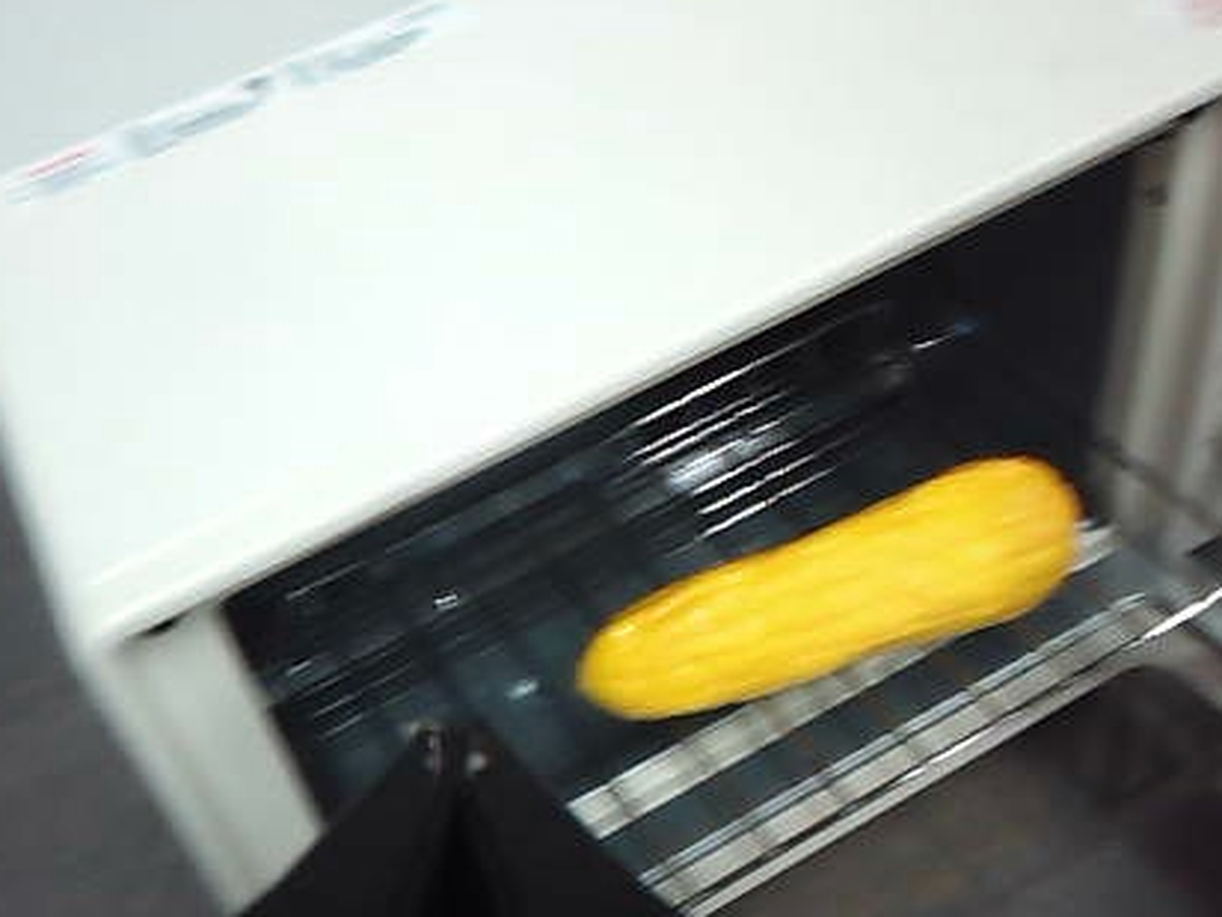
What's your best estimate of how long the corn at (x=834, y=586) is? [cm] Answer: 13.5 cm
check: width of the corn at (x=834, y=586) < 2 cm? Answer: no
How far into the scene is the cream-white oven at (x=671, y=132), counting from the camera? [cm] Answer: 34.2 cm
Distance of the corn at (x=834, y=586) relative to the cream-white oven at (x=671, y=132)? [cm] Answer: 12.2 cm
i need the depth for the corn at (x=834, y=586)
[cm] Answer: 34.1 cm
